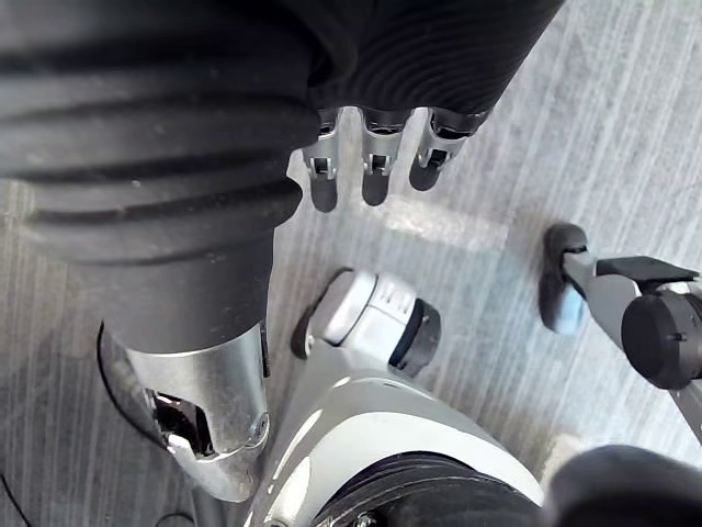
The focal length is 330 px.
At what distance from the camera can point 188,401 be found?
66 mm

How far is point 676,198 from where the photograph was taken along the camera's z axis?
54.1cm

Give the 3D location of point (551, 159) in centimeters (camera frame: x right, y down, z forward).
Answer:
(34.1, -18.8, 54.0)

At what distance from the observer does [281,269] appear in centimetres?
57.6

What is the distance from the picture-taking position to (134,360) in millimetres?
60

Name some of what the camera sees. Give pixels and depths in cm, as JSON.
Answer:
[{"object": "floor", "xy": [626, 122], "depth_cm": 52.7}]

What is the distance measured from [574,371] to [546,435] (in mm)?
130

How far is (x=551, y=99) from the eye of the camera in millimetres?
526

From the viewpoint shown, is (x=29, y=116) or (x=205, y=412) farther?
(x=205, y=412)

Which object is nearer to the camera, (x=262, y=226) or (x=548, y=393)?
(x=262, y=226)

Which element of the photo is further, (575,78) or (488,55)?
(575,78)

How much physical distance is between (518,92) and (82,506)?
3.645 ft

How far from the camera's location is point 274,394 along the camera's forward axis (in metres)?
0.61

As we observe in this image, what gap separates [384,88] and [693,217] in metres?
0.75

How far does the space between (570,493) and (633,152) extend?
631mm

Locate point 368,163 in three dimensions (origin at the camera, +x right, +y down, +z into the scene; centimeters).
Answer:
(1.4, -5.7, 17.0)

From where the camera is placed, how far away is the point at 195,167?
4.2cm

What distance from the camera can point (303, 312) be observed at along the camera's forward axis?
585 millimetres
